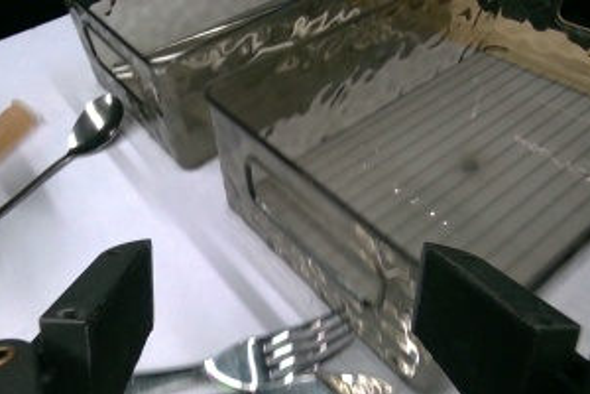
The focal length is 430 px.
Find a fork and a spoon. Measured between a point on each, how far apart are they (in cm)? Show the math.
Fork: pixel (268, 357), depth: about 19.2 cm
Spoon: pixel (95, 129), depth: about 29.8 cm
Difference across the image: about 17.2 cm
Depth difference = 29.8 - 19.2 = 10.6 cm
Total distance = sqrt(difference across the image^2 + depth difference^2) = sqrt(17.2^2 + 10.6^2) = 20.2 cm
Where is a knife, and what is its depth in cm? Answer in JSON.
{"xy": [321, 391], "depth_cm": 18.1}
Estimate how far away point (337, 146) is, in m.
0.28
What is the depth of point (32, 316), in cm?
22.3
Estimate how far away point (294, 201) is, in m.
0.18
